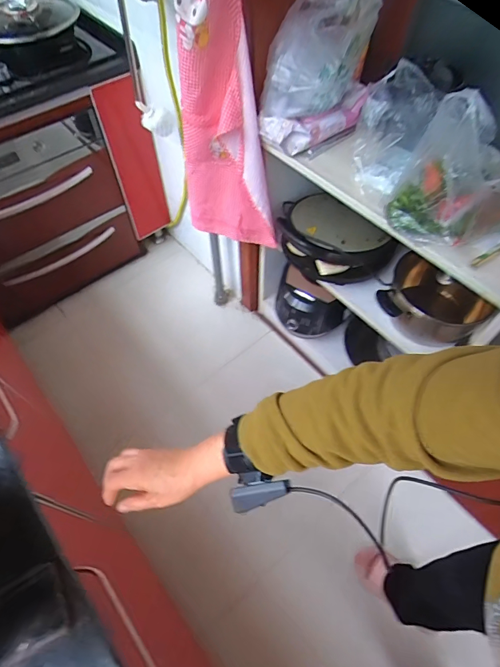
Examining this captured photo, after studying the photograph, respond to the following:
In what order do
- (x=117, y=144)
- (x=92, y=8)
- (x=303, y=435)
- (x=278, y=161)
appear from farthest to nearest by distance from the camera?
(x=117, y=144), (x=92, y=8), (x=278, y=161), (x=303, y=435)

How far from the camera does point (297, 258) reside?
1.073 meters

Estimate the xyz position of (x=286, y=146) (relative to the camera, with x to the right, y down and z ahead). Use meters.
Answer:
(0.079, -0.406, 0.855)

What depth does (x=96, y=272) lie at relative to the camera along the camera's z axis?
5.162 ft

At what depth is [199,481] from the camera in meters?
0.479

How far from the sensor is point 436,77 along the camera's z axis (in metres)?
0.780

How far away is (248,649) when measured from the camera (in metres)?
0.999

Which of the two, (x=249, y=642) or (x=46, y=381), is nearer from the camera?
(x=249, y=642)

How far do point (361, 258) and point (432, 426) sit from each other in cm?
74.2

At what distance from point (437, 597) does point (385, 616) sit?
31.7cm

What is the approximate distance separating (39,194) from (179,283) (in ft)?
1.887

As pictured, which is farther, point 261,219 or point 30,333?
point 30,333

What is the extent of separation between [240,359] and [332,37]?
3.154 feet

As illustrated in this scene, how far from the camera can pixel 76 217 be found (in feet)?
4.893

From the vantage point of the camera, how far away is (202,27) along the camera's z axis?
72.2cm

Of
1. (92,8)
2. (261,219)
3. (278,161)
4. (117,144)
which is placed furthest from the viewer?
(117,144)

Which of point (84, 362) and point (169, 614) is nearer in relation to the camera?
point (169, 614)

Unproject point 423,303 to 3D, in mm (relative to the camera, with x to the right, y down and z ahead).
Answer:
(483, -83, 1097)

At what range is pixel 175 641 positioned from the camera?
39.20 inches

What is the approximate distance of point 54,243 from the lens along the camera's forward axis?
4.620ft

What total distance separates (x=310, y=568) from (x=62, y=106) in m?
1.479

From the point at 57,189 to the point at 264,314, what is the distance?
847 mm

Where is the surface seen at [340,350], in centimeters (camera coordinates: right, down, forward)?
(30.3, 5.7, 132.5)
